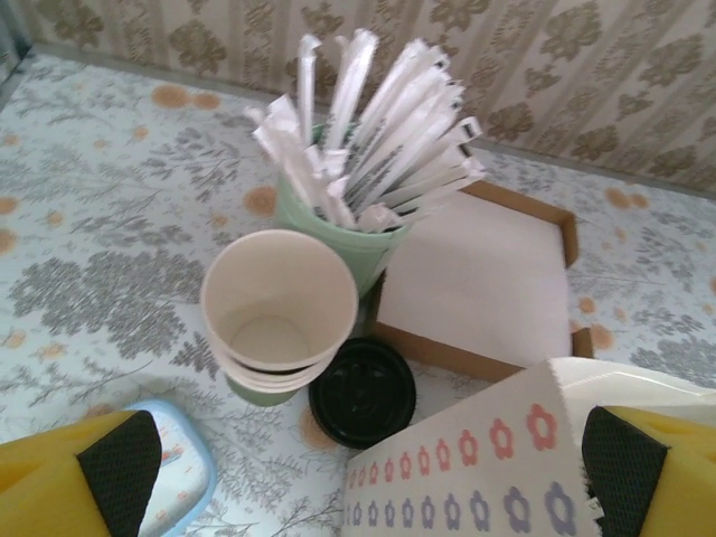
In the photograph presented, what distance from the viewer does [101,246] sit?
400mm

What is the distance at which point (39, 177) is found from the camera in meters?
0.419

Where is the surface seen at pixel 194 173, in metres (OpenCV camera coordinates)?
(-0.180, -0.102, 0.465)

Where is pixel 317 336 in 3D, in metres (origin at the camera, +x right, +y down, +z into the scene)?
(-0.033, 0.050, 0.323)

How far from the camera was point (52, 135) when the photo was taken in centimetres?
44.5

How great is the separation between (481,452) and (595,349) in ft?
1.248

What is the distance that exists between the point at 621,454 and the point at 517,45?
54.7 cm

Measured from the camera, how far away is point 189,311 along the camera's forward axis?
0.391 m

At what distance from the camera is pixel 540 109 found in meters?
0.594

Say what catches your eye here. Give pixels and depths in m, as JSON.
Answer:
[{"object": "flower-printed paper bag", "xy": [481, 459], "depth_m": 0.169}, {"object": "takeout coffee", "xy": [274, 308], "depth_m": 0.338}, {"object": "shallow cardboard tray", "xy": [471, 280], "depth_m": 0.432}]

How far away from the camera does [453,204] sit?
0.475 metres

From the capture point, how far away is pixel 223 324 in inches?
11.22

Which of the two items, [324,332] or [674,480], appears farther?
[324,332]

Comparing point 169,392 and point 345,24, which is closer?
point 169,392

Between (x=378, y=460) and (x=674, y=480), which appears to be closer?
(x=674, y=480)

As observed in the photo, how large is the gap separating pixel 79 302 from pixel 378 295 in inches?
10.17

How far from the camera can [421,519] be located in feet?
0.691

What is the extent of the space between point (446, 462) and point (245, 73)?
532 mm
